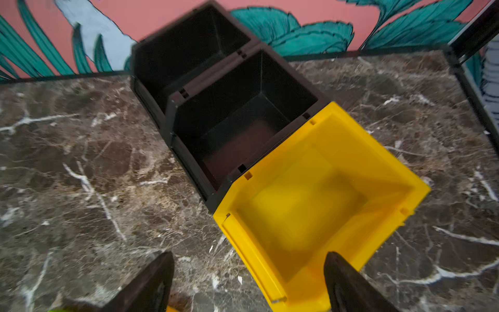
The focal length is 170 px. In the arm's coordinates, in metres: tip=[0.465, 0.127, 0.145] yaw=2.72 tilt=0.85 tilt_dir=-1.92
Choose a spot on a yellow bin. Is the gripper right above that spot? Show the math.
Yellow bin: at (328, 195)
Going straight down, the gripper lands at: (254, 249)
Error right in the picture ~ 0.098 m
Error up in the picture ~ 0.057 m
Picture right, in the arm's axes = (cos(yaw), sin(yaw)) = (cos(2.72), sin(2.72)) = (-0.912, 0.409)
Picture up, in the arm's axes = (-sin(yaw), cos(yaw)) = (-0.409, -0.912)
Move = error right * picture right + error up * picture up = 0.098 * (-0.912, 0.409) + 0.057 * (-0.409, -0.912) = (-0.113, -0.012) m
New position = tip + move = (0.465, 0.127) + (-0.113, -0.012) = (0.352, 0.115) m
Distance to move = sqrt((-0.113)**2 + (-0.012)**2) = 0.114 m
Lined up (within 0.02 m)? 0.114 >= 0.02, so no
